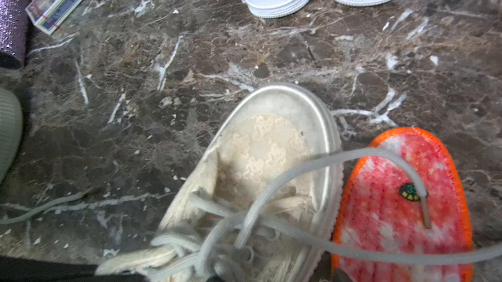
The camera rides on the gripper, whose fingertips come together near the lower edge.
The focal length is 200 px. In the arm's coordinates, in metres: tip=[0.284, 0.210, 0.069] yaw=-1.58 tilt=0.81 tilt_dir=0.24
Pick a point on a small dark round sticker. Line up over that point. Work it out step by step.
Small dark round sticker: pixel (406, 190)
Spot straight below the gripper: (280, 278)
Offset right in the picture ≈ 0.078 m
Offset up in the picture ≈ 0.048 m
Picture right, in the arm's axes = (cos(yaw), sin(yaw)) = (cos(-1.58), sin(-1.58)) = (-0.009, -1.000)
Picture up, in the arm's axes = (-sin(yaw), cos(yaw)) = (1.000, -0.009)
Move = offset right × picture right + offset up × picture up = 0.078 × (-0.009, -1.000) + 0.048 × (1.000, -0.009) = (0.047, -0.078) m
Goal = tip + move = (0.284, 0.210) + (0.047, -0.078) = (0.331, 0.132) m
Length of the move = √(0.047² + (-0.078)²) = 0.091 m
Already lined up (within 0.02 m)? 0.091 ≥ 0.02, so no
